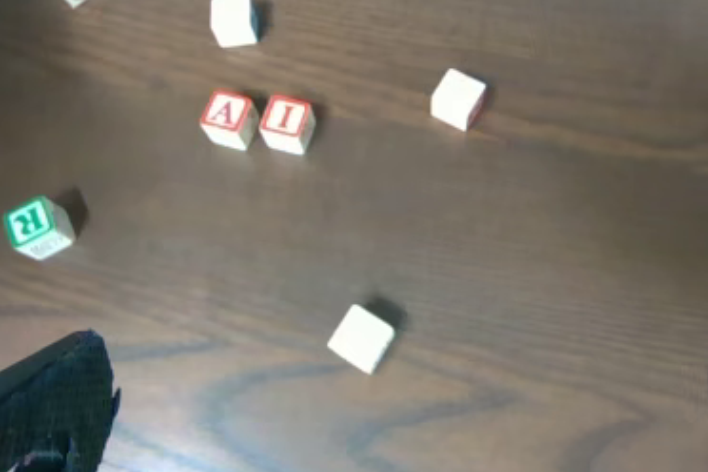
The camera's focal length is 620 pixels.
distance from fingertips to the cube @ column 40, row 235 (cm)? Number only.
41

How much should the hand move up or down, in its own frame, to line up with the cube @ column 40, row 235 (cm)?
down 15

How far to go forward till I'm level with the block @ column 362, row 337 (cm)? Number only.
23

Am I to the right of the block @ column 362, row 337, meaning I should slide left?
yes

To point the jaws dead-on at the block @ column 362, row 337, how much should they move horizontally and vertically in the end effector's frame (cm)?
left 3 / down 19

